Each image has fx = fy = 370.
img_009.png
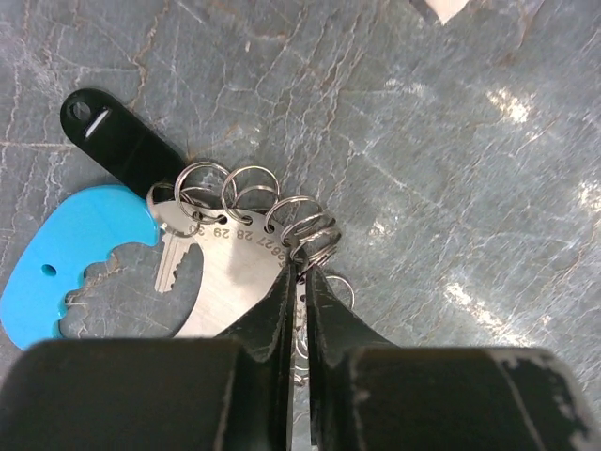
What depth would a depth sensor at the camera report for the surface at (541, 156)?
Around 5.3 in.
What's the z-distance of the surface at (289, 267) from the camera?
Around 5.7 in.
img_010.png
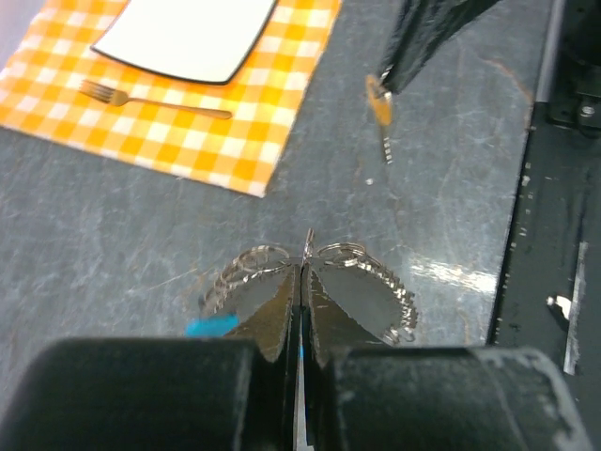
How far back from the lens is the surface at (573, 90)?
Around 15.5 in.
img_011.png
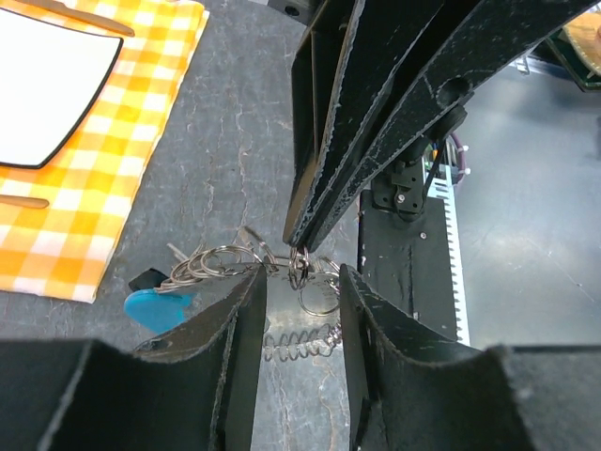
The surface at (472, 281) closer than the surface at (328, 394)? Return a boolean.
False
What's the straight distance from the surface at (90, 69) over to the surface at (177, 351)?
Around 19.5 in.
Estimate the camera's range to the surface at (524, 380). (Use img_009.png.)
Around 1.3 in.
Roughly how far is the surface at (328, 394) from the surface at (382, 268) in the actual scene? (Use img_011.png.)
Around 5.9 in.
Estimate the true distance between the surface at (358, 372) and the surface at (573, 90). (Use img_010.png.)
Around 19.2 in.
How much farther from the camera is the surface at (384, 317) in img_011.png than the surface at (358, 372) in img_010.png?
2.5 in.
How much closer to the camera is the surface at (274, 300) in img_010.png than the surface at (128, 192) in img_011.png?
11.4 in.
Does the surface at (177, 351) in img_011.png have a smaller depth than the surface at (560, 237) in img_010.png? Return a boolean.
True
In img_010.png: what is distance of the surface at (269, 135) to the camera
Around 16.9 in.
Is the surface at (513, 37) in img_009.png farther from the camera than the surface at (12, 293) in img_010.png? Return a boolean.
False
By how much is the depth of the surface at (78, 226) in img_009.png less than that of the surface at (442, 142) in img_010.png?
10.3 in.
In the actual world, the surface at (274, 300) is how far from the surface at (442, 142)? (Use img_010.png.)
Around 14.3 in.
